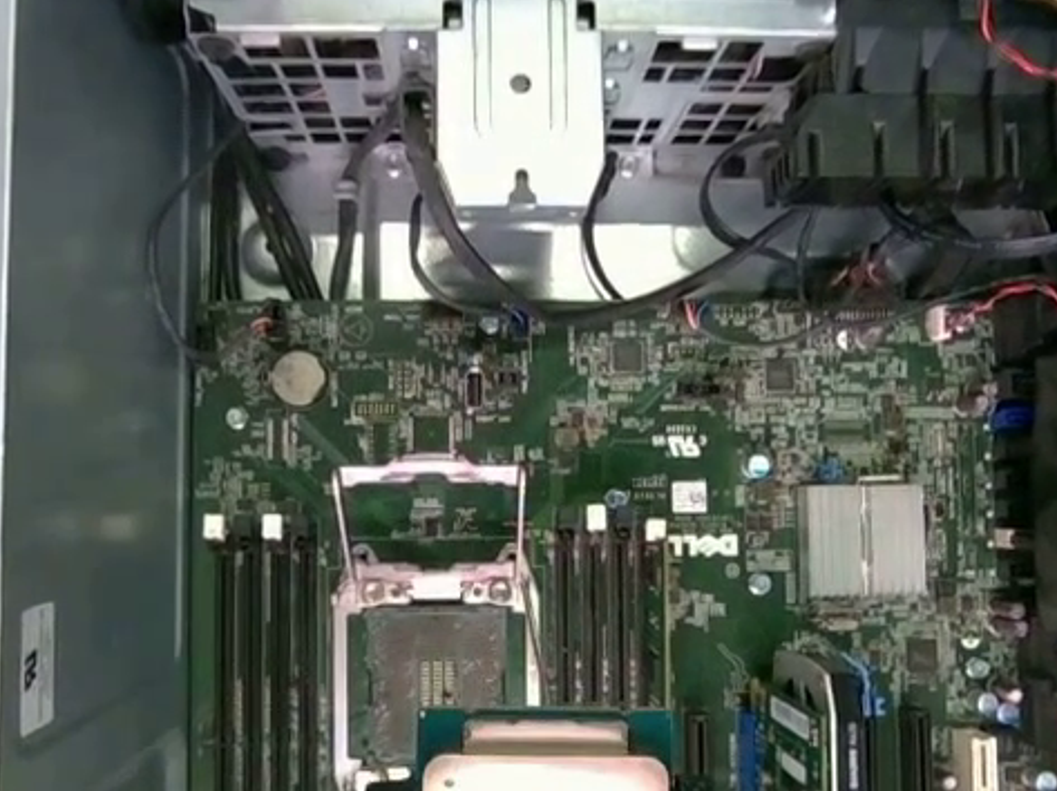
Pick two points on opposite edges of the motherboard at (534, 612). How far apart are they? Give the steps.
Real size ≈ 30.5 cm
Edges: (191, 612), (1017, 612)
Size in the image = 1017 - 191 = 826 px
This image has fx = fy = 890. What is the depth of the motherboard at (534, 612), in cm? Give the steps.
Depth = focal length × real size / size in the image = 890 × 30.5 / 826 = 32.9 cm
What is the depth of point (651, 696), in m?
0.325
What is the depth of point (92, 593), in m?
0.246
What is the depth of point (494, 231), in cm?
35.1
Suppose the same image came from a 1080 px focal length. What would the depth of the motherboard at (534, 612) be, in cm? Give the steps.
Depth = focal length × real size / size in the image = 1080 × 30.5 / 826 = 39.9 cm
